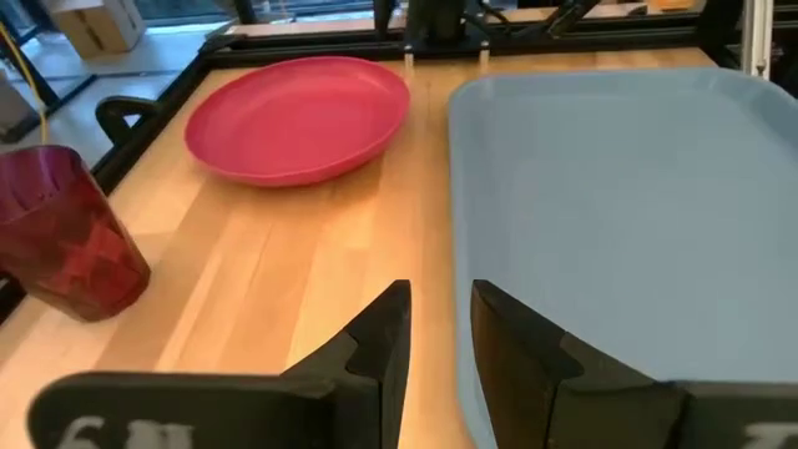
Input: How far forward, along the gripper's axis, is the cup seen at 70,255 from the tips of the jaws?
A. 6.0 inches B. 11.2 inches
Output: A
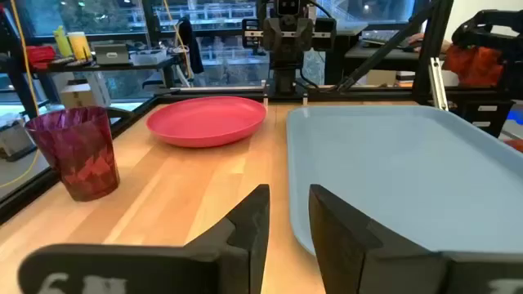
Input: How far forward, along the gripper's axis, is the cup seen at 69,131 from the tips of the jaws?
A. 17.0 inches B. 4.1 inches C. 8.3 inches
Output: C
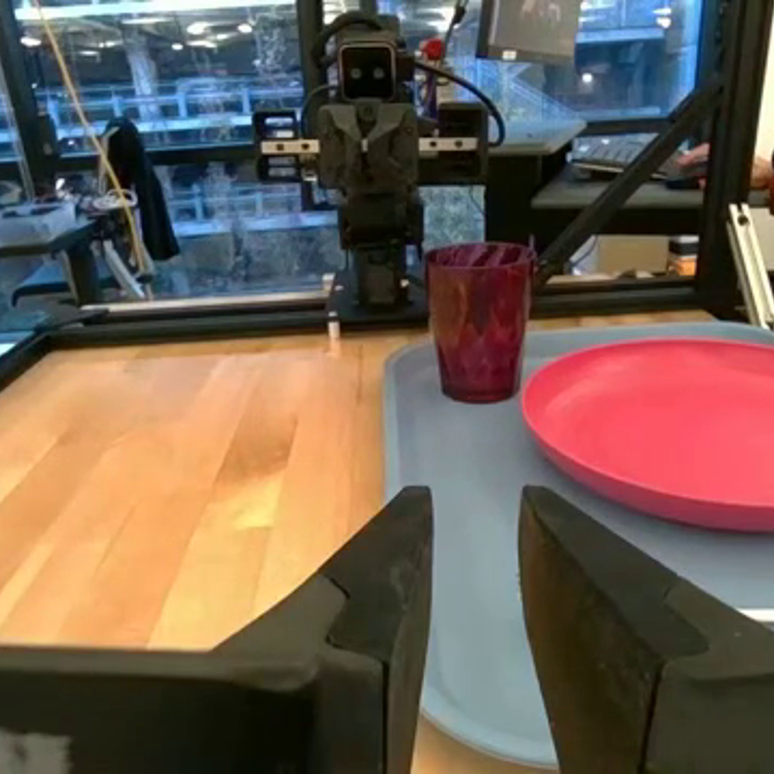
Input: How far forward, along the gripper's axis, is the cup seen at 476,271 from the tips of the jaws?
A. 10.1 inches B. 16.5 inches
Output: B
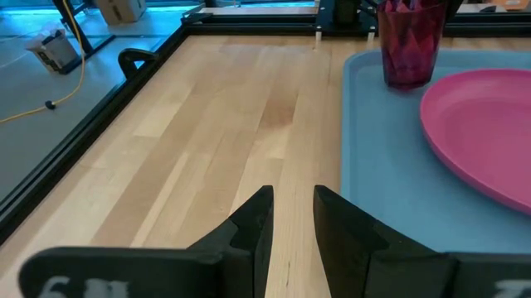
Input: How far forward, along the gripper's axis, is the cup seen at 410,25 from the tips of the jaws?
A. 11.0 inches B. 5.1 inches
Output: A
